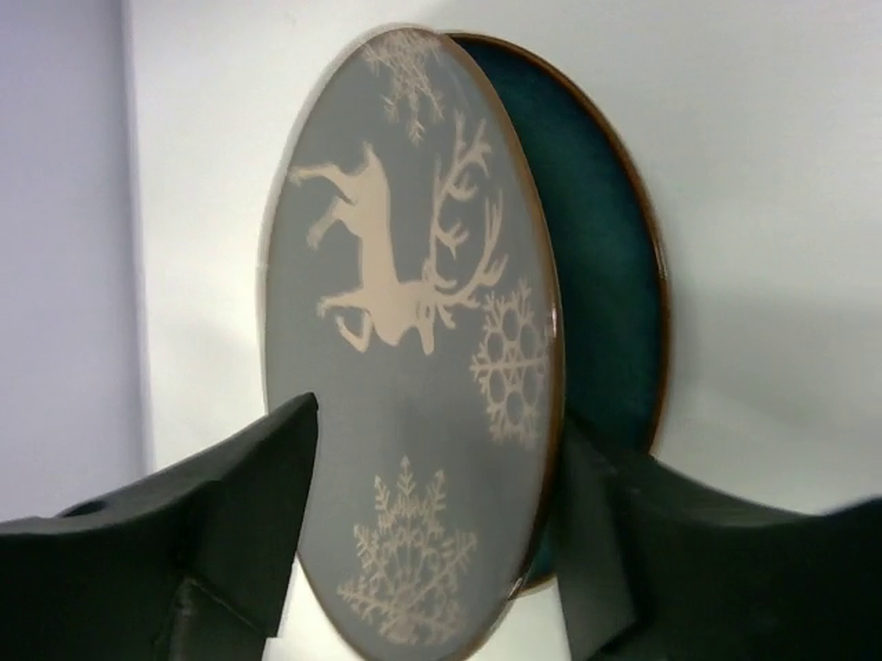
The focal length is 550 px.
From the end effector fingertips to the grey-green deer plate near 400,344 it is 3 inches.
